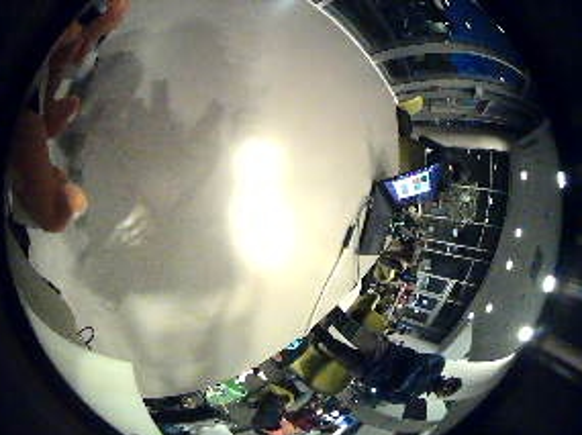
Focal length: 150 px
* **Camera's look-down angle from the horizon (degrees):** 46
